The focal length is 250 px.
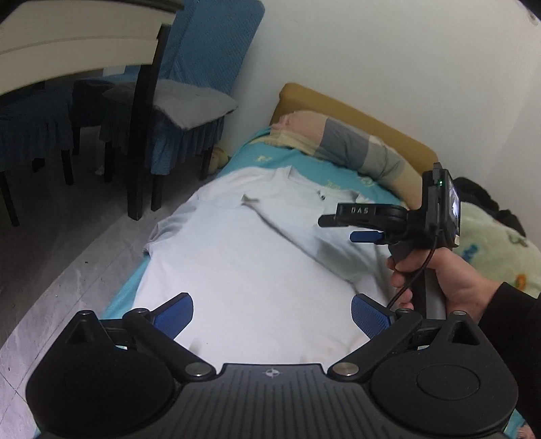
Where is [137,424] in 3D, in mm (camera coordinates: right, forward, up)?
(-28, 35, -40)

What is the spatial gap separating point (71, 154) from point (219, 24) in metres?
0.986

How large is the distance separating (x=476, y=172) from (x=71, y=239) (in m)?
1.889

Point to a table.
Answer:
(78, 44)

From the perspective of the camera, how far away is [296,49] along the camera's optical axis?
0.942 metres

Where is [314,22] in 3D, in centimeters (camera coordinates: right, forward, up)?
(18.8, 84.6, 98.3)

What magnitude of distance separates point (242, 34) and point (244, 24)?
5.1cm

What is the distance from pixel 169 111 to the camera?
644mm

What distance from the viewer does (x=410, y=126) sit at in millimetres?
1019

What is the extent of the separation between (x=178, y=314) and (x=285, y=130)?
0.717m

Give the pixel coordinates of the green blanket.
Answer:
(497, 250)

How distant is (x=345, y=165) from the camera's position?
30.28 inches

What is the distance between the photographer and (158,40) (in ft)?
1.506

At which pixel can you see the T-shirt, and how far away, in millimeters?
(257, 270), 324 millimeters

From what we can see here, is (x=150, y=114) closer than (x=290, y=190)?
No

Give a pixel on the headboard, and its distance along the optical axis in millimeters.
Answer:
(357, 114), 985 millimeters

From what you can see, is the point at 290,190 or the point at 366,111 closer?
the point at 290,190

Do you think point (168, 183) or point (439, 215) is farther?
point (168, 183)

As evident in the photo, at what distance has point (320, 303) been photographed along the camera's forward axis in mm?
313

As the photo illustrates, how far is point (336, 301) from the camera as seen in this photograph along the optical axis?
323 millimetres

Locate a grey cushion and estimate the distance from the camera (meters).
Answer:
(189, 105), 0.721 meters

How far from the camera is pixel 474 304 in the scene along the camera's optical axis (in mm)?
197
